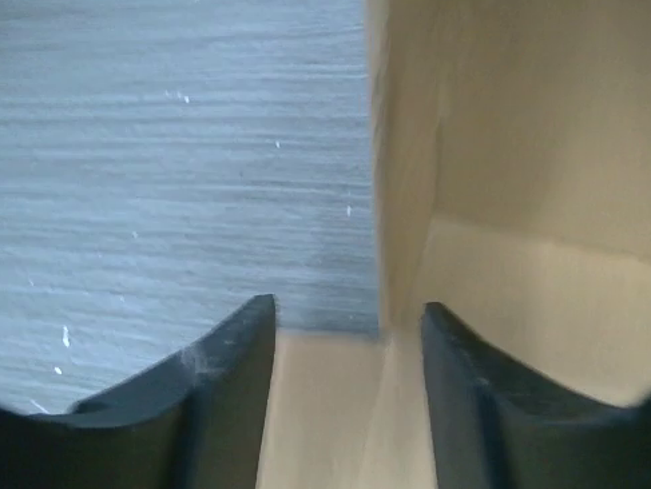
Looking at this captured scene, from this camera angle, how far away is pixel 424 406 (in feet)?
0.736

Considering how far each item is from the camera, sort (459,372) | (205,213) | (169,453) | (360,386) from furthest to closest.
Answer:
1. (205,213)
2. (360,386)
3. (459,372)
4. (169,453)

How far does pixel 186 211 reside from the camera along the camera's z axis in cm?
28.2

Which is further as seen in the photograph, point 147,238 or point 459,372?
point 147,238

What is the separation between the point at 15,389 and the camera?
277 millimetres

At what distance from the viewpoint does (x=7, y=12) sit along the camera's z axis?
1.190 ft

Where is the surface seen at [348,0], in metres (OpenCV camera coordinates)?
(0.013, -0.139, 0.297)

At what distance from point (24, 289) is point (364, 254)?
190 mm

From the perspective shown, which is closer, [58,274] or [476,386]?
[476,386]

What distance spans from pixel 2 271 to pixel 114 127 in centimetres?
10.3

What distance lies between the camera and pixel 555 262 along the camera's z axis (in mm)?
226

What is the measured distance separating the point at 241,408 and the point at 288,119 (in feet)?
0.666

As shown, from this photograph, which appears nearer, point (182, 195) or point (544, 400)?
point (544, 400)

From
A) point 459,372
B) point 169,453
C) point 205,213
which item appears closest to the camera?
point 169,453

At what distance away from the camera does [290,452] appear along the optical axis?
0.233 metres

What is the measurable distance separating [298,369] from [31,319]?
0.502ft

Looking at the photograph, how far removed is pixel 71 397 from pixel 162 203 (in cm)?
10.9

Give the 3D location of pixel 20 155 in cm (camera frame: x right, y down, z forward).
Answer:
(-18.3, -5.4, 32.2)

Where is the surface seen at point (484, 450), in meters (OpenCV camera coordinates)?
(0.024, 0.031, 0.077)

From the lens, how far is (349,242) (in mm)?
255

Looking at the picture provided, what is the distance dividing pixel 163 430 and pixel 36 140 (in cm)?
31.2

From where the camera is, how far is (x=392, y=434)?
224 millimetres

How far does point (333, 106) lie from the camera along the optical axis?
279 millimetres
